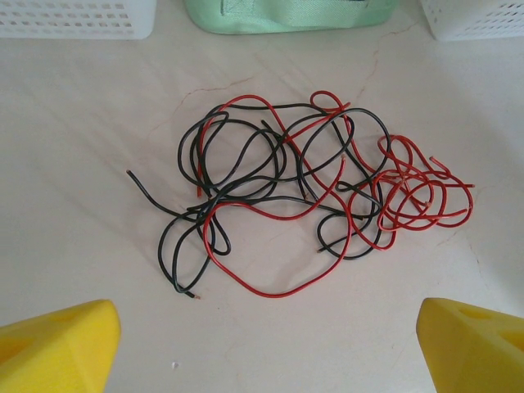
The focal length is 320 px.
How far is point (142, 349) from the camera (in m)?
0.252
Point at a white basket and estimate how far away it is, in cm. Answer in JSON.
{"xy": [92, 20], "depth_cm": 27.9}
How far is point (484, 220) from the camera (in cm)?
33.2
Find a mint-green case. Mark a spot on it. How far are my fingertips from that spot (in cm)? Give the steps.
Where the fingertips would meet: pixel (267, 315), depth ≈ 9.4 cm
Mint-green case: pixel (226, 16), depth ≈ 32.3 cm
Forward = object depth − fingertip depth = 32.3 − 9.4 = 22.9 cm
Right of the fingertips ≈ -3.8 cm
Down from the fingertips ≈ -21.6 cm
Distance = √(forward² + right² + down²) = √(22.9² + (-3.8)² + (-21.6)²) = 31.7 cm
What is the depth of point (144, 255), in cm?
27.2
